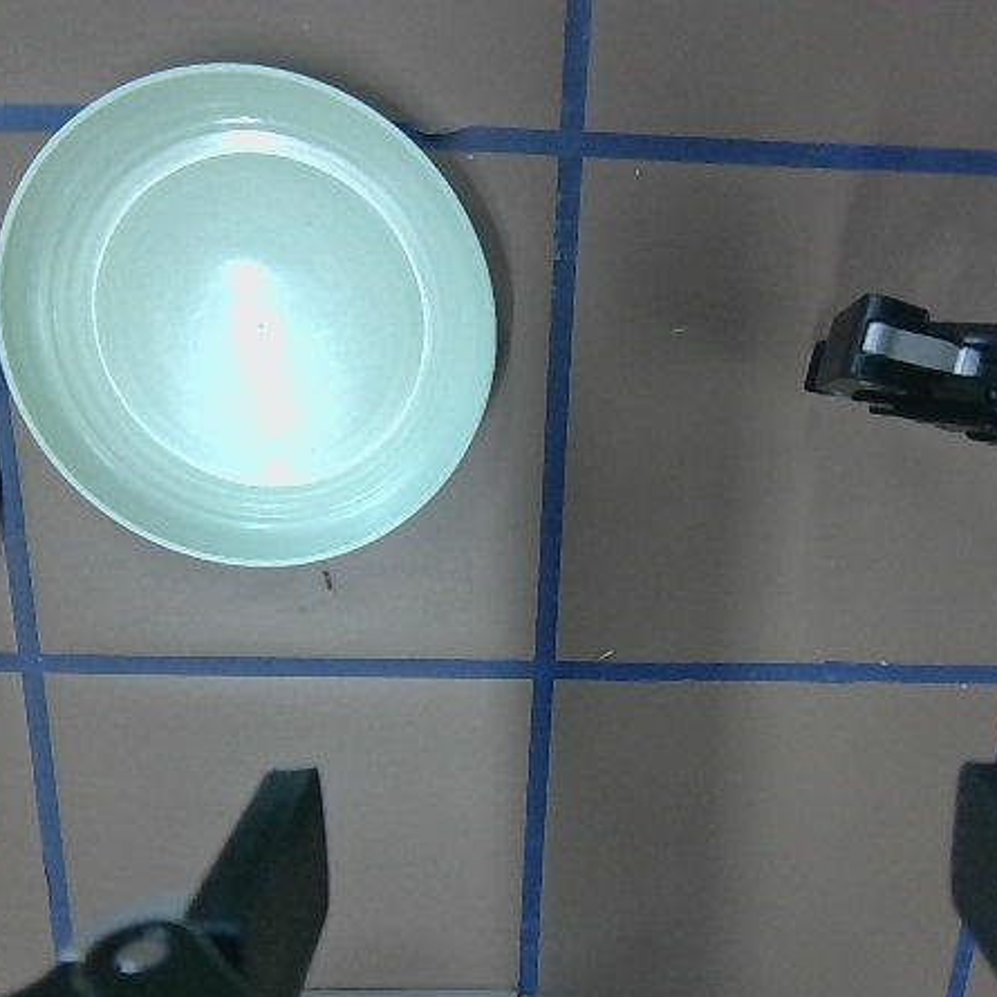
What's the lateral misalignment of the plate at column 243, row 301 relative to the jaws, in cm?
left: 14.9
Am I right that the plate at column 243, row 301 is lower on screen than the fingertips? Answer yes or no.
no
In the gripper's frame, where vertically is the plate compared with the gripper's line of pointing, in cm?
up: 7.6
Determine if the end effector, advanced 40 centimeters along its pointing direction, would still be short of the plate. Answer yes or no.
no
